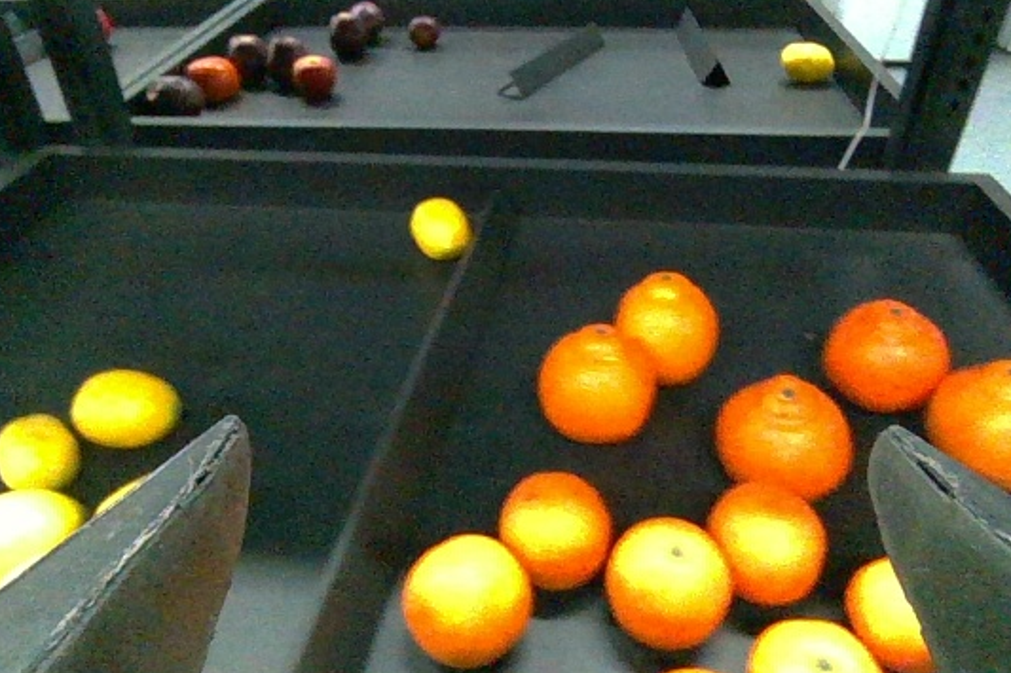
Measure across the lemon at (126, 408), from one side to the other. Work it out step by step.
True span ≈ 6.5 cm
Edge pixels: (126, 370), (126, 446)
Apparent span = 446 - 370 = 76 px
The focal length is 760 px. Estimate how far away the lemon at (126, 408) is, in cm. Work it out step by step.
Distance from the camera = focal length * true span / apparent span = 760 * 6.5 / 76 = 65.0 cm
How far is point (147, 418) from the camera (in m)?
0.63
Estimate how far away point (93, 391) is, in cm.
63.2
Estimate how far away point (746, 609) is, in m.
0.49
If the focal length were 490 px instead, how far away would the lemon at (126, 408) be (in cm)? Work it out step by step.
Distance from the camera = focal length * true span / apparent span = 490 * 6.5 / 76 = 41.9 cm
